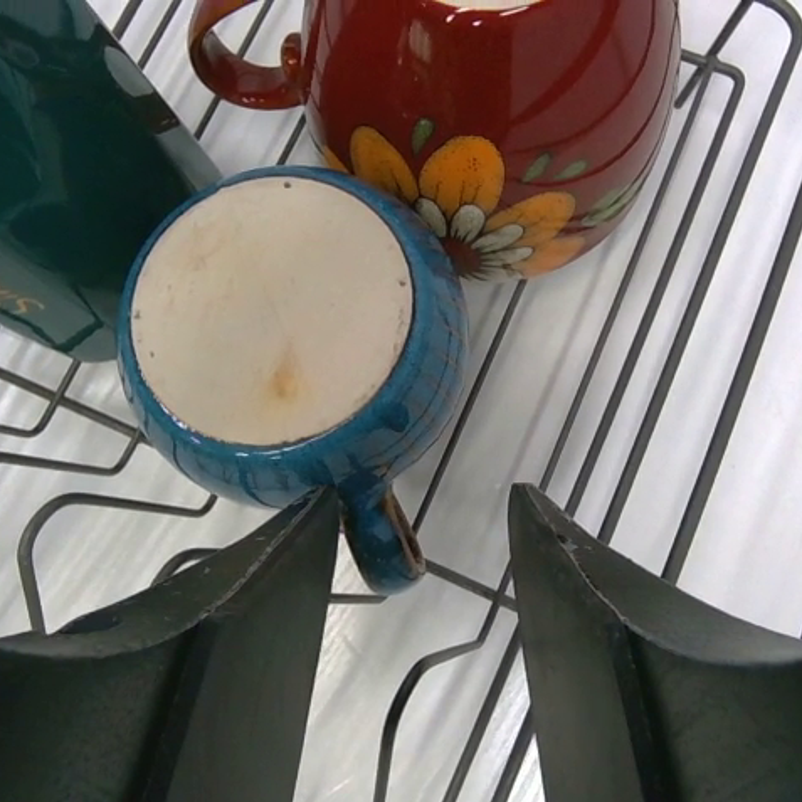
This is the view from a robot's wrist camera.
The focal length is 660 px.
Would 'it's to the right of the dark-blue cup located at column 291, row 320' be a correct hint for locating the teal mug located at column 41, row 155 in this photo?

No

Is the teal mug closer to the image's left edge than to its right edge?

Yes

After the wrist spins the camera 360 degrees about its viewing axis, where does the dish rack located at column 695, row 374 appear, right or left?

Right

